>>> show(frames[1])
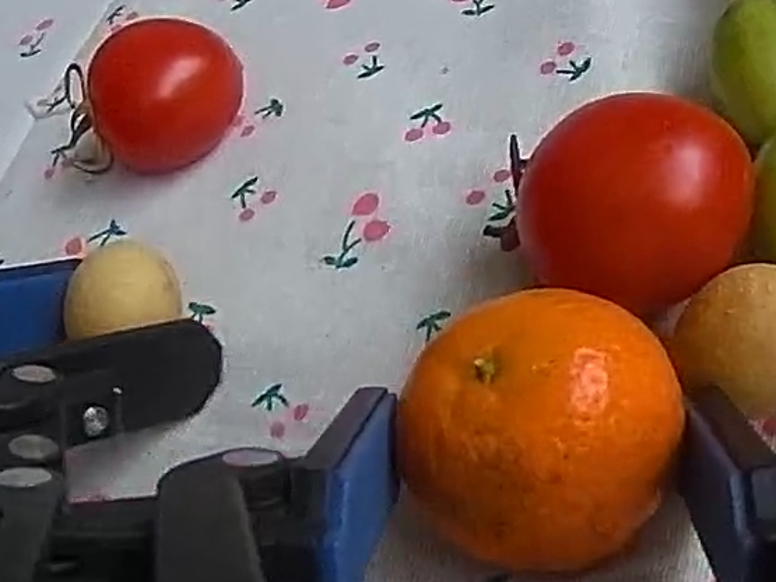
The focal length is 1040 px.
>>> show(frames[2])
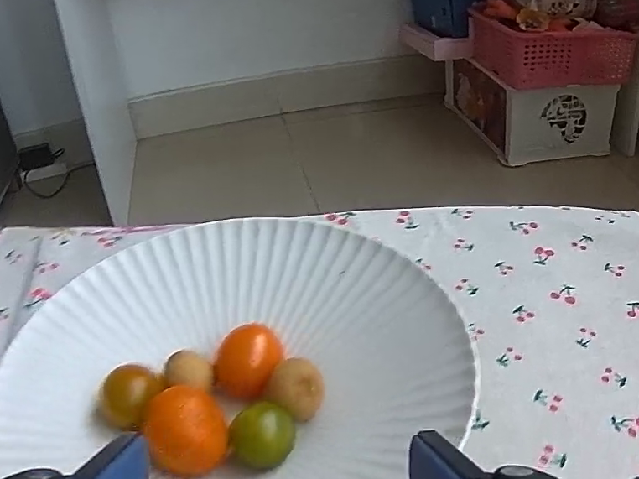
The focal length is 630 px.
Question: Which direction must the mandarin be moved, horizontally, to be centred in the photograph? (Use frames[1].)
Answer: left

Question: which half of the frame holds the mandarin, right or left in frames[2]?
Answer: left

